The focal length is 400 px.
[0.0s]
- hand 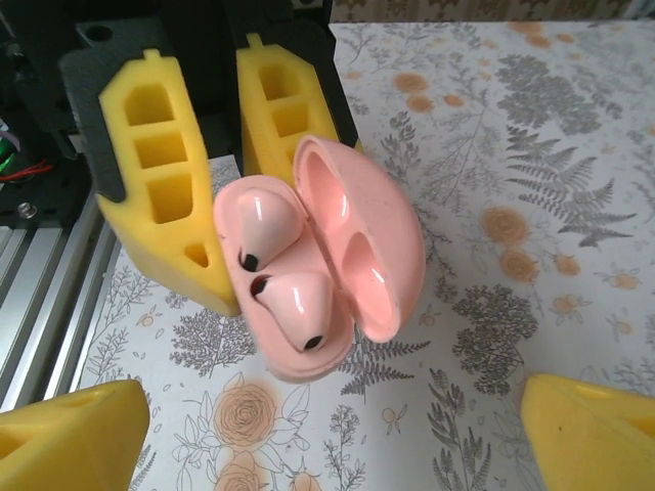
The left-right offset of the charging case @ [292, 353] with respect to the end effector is one centimetre to the left.
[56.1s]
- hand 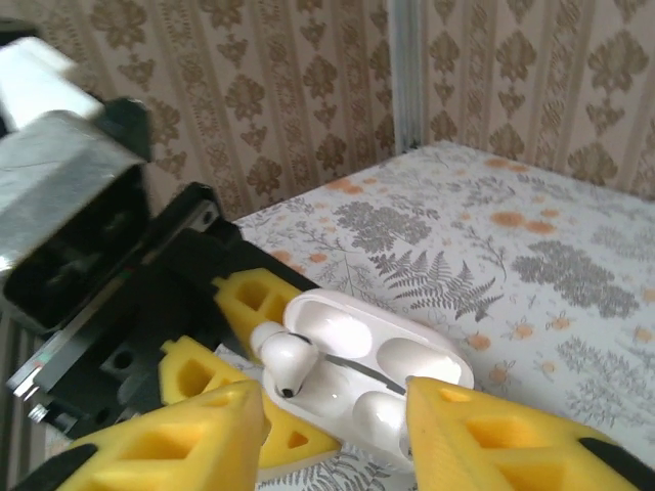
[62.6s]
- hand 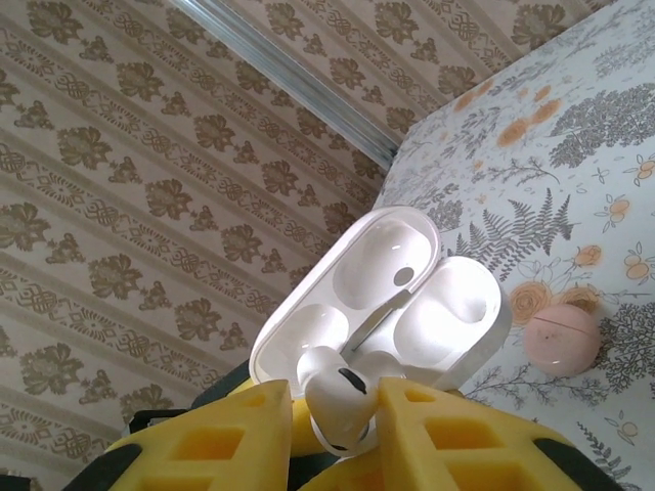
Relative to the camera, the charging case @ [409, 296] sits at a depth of ten centimetres.
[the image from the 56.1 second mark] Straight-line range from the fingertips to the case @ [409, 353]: three centimetres.
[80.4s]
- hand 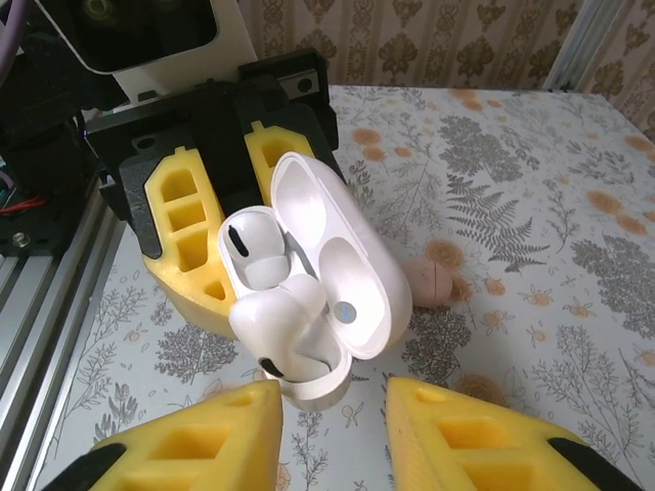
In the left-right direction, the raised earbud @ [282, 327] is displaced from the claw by one centimetre to the left.
